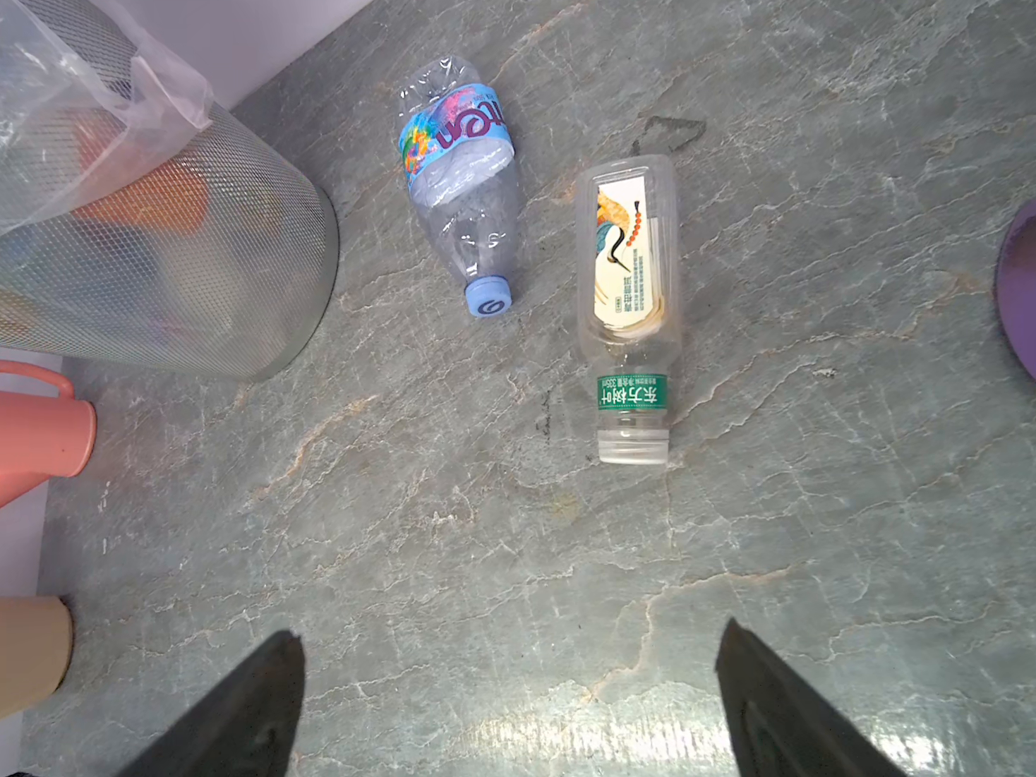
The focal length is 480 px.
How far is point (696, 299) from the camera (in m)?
0.301
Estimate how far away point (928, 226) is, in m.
0.252
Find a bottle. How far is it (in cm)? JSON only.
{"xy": [454, 129], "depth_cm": 35.3}
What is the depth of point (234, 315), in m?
0.398
